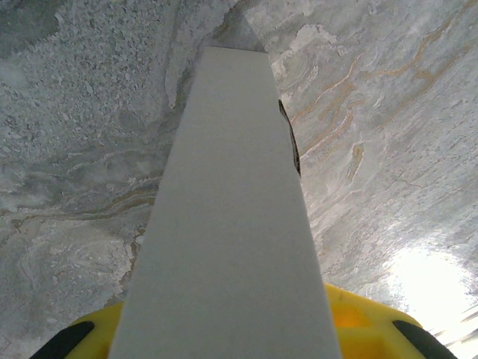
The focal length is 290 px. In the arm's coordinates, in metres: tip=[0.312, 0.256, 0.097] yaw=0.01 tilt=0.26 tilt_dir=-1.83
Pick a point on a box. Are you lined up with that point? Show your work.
Box: pixel (228, 225)
Spot straight below the gripper: (251, 146)
Error right in the image ≈ -0.003 m
Error up in the image ≈ 0.041 m, ignoring height (the point only appears below the landing spot because of the viewpoint)
Image right, in the arm's axes = (cos(yaw), sin(yaw)) = (cos(0.01), sin(0.01)) = (1.000, 0.010)
Image up, in the arm's axes = (-sin(yaw), cos(yaw)) = (-0.010, 1.000)
Move = error right × image right + error up × image up = -0.003 × (1.000, 0.010) + 0.041 × (-0.010, 1.000) = (-0.003, 0.041) m
Target = tip + move = (0.312, 0.256) + (-0.003, 0.041) = (0.309, 0.297) m
Distance to move = √((-0.003)² + 0.041²) = 0.041 m
Lined up (within 0.02 m)? 0.041 ≥ 0.02, so no
